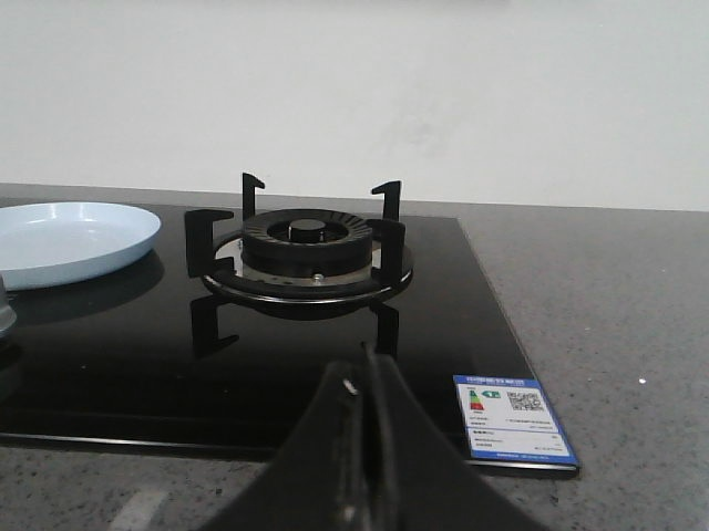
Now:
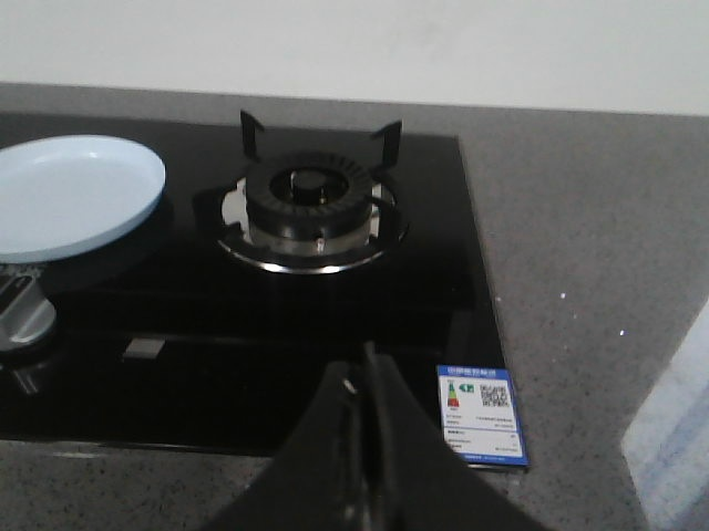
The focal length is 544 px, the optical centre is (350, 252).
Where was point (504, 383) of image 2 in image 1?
[535, 391]
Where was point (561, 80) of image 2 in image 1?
[552, 180]
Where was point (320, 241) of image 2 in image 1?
[319, 277]
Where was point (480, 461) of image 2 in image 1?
[517, 460]
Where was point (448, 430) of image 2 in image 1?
[473, 431]
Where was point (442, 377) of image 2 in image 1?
[461, 385]
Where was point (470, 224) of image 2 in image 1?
[477, 273]
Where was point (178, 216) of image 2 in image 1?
[168, 262]
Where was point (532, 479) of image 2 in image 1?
[586, 486]
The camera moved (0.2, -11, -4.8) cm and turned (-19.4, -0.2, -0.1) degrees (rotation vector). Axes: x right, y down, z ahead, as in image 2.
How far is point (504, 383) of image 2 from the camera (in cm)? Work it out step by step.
Same point in image 1: (535, 391)
Lens distortion: small
Corrected for the turn = (535, 391) rotated by (19.4, 0.2, 0.1) degrees = (532, 204)
Shift in y = 204 − 383 = -179 px
Pixels from centre = 204 − 252 = -48 px
Depth = (focal length × move down − pixels from centre × move ahead) ÷ shift = (544 × (-11) − (-48) × (-4.8)) ÷ (-179) = (-5984 − 230.4) ÷ (-179) = -6214.4 ÷ (-179) = 34.7 cm
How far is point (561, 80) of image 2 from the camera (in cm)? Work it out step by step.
Same point in image 1: (552, 180)
Lens distortion: small
Corrected for the turn = (552, 180) rotated by (19.4, 0.2, 0.1) degrees = (577, -24)
Shift in y = -24 − 80 = -104 px
Pixels from centre = -24 − 252 = -276 px
Depth = (focal length × move down − pixels from centre × move ahead) ÷ shift = (544 × (-11) − (-276) × (-4.8)) ÷ (-104) = (-5984 − 1324.8) ÷ (-104) = -7308.8 ÷ (-104) = 70.3 cm
